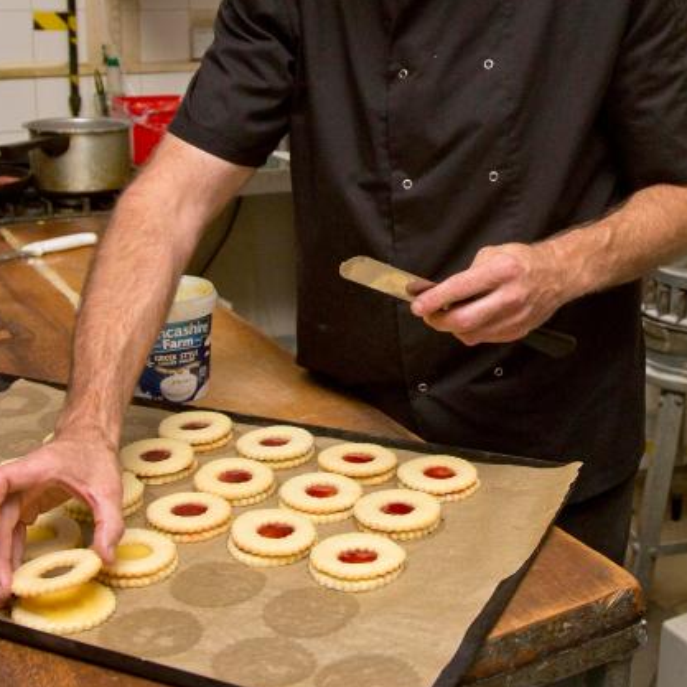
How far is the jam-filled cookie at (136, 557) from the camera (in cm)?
95.3
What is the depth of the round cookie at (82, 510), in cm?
106.5
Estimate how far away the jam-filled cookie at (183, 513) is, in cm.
103.9
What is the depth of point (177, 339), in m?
1.336
